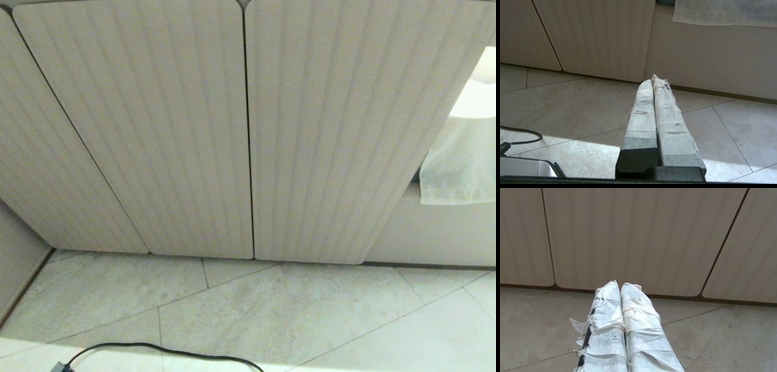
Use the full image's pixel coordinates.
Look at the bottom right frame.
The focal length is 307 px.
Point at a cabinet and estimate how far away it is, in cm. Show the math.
Pixel: (631, 211)
Edges: (547, 218), (732, 218)
Size in the image = 732 - 547 = 185 px
Physical size ≈ 41.3 cm
Distance = focal length · physical size / size in the image = 307 · 41.3 / 185 = 68.5 cm
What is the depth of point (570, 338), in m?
0.871
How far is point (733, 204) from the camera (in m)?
0.637
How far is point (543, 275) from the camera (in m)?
0.879
